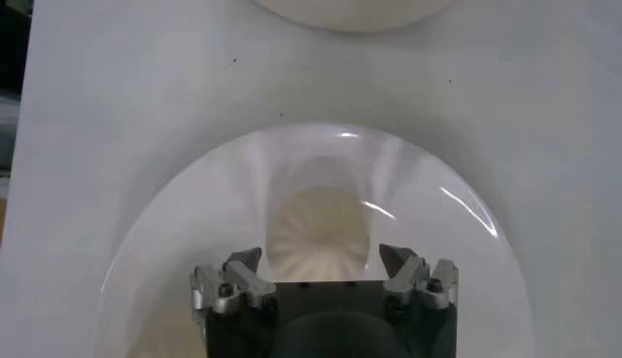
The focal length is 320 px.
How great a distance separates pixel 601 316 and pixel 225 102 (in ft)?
1.229

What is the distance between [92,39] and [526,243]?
40.8cm

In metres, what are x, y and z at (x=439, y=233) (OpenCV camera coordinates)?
(0.103, 0.040, 0.260)

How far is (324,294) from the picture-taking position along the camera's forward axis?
15.5 cm

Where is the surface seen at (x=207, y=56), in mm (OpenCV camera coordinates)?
(-89, -108, 269)

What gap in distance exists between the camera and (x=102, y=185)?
250mm

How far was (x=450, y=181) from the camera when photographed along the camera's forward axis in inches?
9.87

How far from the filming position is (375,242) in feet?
0.851

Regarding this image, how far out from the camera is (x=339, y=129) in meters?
0.245

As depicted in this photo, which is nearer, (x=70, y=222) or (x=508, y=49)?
(x=70, y=222)

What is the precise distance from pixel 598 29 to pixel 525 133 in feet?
0.439

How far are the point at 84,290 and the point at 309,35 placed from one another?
27.4 cm

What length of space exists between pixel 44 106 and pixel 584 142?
470 millimetres

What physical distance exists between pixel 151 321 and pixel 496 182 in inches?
11.87

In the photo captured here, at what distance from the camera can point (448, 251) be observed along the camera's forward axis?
0.855ft

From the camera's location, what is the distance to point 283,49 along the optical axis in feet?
0.908

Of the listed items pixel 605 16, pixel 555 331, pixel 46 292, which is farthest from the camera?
pixel 605 16

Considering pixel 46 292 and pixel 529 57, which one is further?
pixel 529 57

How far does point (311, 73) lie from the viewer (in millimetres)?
277

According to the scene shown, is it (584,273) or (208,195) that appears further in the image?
(584,273)

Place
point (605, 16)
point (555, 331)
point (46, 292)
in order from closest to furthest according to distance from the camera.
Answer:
point (46, 292)
point (555, 331)
point (605, 16)

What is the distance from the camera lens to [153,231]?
0.228 meters

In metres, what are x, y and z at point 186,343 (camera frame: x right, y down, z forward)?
(-0.091, 0.114, 0.227)
